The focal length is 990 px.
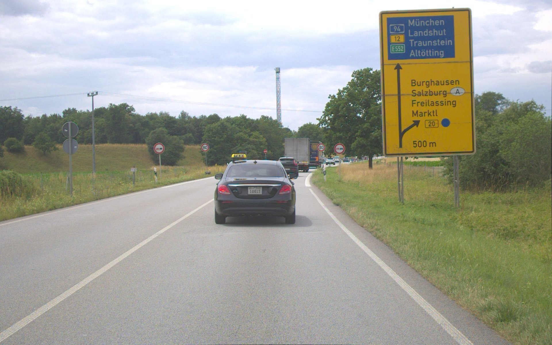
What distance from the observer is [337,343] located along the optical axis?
8166 mm

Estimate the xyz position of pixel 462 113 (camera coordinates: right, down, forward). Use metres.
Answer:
(6.11, -1.79, 32.03)

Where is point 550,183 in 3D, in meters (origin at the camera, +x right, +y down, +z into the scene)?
(10.12, 0.53, 36.15)

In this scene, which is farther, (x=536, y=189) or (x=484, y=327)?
(x=536, y=189)

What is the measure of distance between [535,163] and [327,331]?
2800 centimetres

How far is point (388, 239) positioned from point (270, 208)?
3349 millimetres

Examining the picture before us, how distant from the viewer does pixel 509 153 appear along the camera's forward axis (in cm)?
3770

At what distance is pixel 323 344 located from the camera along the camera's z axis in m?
8.12

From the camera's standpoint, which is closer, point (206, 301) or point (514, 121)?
point (206, 301)

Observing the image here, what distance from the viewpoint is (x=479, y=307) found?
9.77 metres

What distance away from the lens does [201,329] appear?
8.82 meters

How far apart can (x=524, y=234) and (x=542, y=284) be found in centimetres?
869

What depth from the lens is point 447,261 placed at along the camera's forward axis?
532 inches

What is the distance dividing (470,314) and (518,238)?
1032 cm

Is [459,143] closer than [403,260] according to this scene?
No

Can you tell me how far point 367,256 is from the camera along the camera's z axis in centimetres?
1533

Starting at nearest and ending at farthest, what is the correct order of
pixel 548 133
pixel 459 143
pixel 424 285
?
pixel 424 285 < pixel 459 143 < pixel 548 133

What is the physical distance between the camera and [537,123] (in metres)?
35.8

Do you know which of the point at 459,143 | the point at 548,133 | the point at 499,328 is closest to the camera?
the point at 499,328

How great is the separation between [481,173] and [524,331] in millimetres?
32449

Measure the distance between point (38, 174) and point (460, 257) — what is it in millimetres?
35250

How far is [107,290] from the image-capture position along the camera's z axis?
449 inches

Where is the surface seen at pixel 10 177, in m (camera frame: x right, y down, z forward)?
(-10.87, 0.33, 40.63)
